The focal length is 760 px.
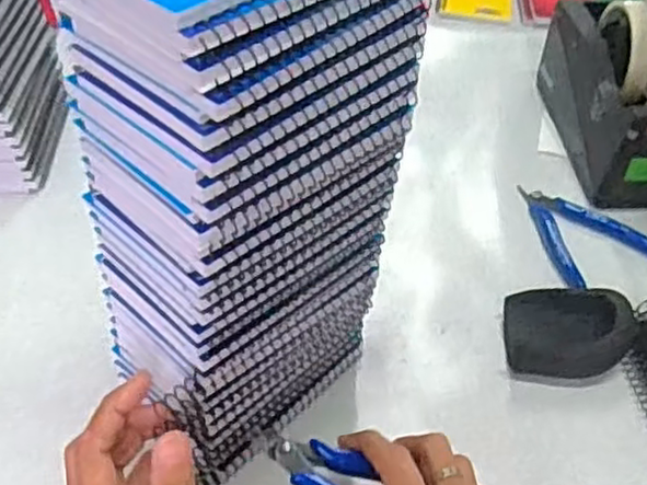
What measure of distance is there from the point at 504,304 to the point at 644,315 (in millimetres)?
96

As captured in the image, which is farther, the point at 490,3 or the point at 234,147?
the point at 490,3

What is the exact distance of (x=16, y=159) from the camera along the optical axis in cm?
58.5

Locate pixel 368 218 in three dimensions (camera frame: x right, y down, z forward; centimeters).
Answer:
(2.4, -1.3, 40.5)

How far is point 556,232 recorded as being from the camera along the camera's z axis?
23.06 inches

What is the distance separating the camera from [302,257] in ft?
1.25

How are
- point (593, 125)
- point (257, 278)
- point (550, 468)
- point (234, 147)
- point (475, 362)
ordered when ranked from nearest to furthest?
point (234, 147) < point (257, 278) < point (550, 468) < point (475, 362) < point (593, 125)

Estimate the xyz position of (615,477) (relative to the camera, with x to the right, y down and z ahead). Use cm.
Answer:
(17.6, 14.2, 43.9)

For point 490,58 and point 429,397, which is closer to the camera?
point 429,397

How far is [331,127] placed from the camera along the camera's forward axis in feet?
1.08

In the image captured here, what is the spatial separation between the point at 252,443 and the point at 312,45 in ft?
0.81

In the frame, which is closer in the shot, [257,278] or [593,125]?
[257,278]

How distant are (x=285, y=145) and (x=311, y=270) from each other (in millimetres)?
99

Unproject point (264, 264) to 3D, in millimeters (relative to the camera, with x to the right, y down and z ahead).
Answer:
(-27, 10, 357)

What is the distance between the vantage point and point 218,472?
43.7cm

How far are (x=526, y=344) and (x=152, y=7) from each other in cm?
34.5

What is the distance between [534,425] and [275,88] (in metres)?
0.29

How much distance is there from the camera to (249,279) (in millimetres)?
354

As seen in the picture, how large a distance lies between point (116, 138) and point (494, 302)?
31.1 cm

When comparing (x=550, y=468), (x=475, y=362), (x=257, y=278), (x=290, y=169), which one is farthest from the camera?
(x=475, y=362)

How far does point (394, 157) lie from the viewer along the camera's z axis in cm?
38.6

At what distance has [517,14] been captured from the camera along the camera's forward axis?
824 mm

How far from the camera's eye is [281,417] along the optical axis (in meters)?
0.47
